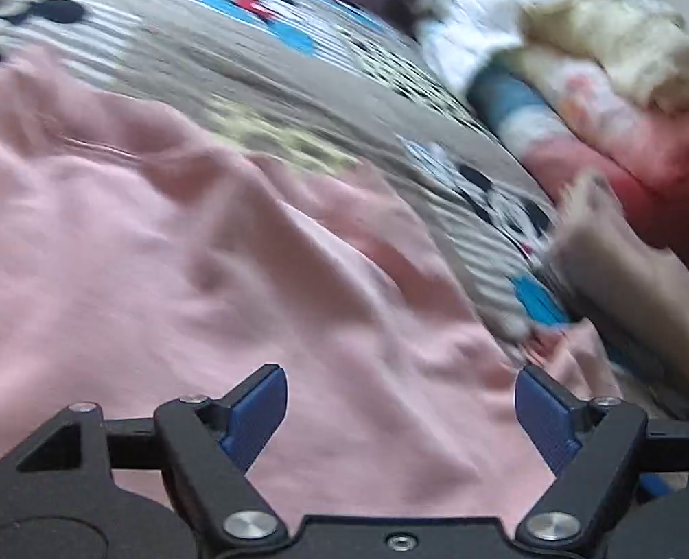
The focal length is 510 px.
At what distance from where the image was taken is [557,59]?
32.50 inches

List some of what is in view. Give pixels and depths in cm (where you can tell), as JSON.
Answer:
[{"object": "cartoon-print bedsheet", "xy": [289, 41]}, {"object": "pink garment", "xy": [126, 254], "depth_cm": 20.9}]

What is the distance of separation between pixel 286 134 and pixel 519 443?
0.292m

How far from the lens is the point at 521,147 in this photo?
2.613 ft

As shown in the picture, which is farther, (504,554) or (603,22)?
(603,22)

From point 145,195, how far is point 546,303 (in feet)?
1.183

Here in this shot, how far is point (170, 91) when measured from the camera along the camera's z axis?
13.70 inches

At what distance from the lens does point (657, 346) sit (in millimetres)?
444

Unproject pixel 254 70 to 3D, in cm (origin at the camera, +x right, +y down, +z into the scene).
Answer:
(-9.0, -20.0, 46.0)

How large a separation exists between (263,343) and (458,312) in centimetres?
14.9

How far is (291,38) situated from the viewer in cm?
61.8

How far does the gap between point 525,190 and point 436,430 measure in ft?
1.765

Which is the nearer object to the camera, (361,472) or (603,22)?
(361,472)

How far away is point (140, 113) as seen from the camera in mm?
265

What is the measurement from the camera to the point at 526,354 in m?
0.356

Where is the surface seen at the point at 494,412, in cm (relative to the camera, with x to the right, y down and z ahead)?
(8.6, 7.8, 28.1)

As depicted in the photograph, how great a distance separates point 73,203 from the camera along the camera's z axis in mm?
205

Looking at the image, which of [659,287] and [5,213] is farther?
[659,287]
